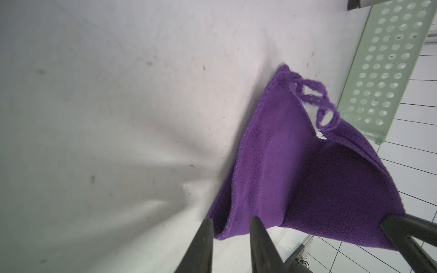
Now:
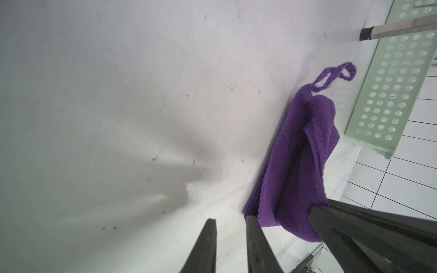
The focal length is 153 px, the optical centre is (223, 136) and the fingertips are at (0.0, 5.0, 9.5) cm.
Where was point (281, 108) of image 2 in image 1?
[245, 92]
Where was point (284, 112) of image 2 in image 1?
[253, 98]
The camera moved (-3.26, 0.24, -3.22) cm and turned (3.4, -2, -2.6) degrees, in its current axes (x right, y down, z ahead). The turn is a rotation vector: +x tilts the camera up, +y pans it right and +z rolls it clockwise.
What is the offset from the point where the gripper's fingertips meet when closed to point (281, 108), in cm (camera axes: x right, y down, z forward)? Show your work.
Match in image 1: (245, 92)
Lens distortion: small
Corrected for the turn = (245, 92) rotated by (-3.4, 2, 2.6) degrees = (252, 103)
Disparity in x = 252 - 281 = -29 px
Pixels from centre = 252 - 223 = 29 px
Depth = (focal length * move right - pixels from centre * move ahead) / disparity = (153 * (-3.26) - 29 * (-3.22)) / (-29) = (-498.78 - (-93.38)) / (-29) = -405.4 / (-29) = 14.0 cm
Right of the camera: about 5.2 cm
Down from the camera: about -2.4 cm
Offset = (right, down, depth) - fingertips = (5.2, -2.4, 14.0) - (0.0, 5.0, 9.5) = (5.2, -7.4, 4.5) cm
Between the fingers? no
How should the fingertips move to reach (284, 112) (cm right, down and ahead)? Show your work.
Match in image 1: (253, 98)
Lens distortion: small
Corrected for the turn = (253, 98) rotated by (-3.4, 2, 2.6) degrees = (260, 109)
Disparity in x = 260 - 284 = -24 px
Pixels from centre = 260 - 223 = 37 px
Depth = (focal length * move right - pixels from centre * move ahead) / disparity = (153 * (-3.26) - 37 * (-3.22)) / (-24) = (-498.78 - (-119.14)) / (-24) = -379.64 / (-24) = 15.8 cm
Right of the camera = (x - centre x) * depth / focal length = (284 - 223) * 15.8 / 153 = 6.3 cm
Down from the camera = (y - centre y) * depth / focal length = (112 - 136) * 15.8 / 153 = -2.5 cm
Offset = (right, down, depth) - fingertips = (6.3, -2.5, 15.8) - (0.0, 5.0, 9.5) = (6.3, -7.5, 6.3) cm
Between the fingers? no
